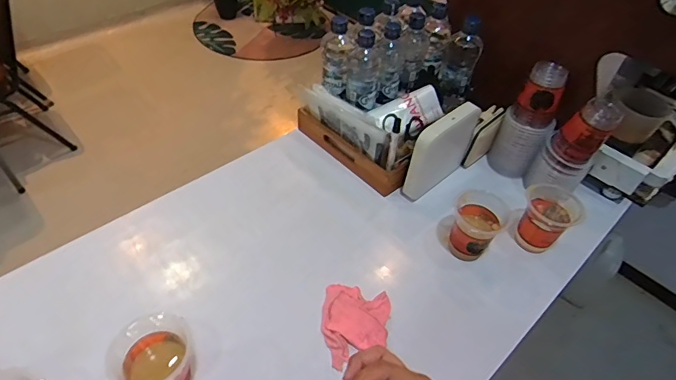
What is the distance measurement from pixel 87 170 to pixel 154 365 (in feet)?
5.993

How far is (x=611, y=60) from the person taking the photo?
2.417ft

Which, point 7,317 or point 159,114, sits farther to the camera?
point 159,114

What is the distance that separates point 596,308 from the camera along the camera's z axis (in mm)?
1663

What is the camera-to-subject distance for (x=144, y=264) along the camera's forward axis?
0.694 metres

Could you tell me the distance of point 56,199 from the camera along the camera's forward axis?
6.247 ft

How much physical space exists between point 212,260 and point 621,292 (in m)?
1.663

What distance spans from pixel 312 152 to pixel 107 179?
156.4cm

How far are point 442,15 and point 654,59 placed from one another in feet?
1.227

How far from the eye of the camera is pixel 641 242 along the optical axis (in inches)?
64.52

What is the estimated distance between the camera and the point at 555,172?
80.2 cm

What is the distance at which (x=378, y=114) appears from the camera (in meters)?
0.839

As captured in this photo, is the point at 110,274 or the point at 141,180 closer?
the point at 110,274

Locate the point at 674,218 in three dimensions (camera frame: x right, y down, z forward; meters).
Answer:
(1.181, 0.100, 1.533)

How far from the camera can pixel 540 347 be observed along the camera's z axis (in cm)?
158.3

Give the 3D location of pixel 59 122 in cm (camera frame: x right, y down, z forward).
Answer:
(-140.6, -33.9, 220.5)

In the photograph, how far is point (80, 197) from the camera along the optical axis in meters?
1.943

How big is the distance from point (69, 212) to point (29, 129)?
52.5 cm

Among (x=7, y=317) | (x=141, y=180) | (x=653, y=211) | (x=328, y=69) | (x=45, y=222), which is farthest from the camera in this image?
(x=141, y=180)

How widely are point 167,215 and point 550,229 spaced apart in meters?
0.652

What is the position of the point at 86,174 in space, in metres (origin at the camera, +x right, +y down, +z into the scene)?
(-1.177, -0.072, 2.043)

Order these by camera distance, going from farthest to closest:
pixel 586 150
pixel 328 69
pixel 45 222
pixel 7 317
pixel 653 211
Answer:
pixel 45 222 > pixel 653 211 > pixel 328 69 > pixel 586 150 > pixel 7 317

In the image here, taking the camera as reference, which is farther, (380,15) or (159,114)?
(159,114)
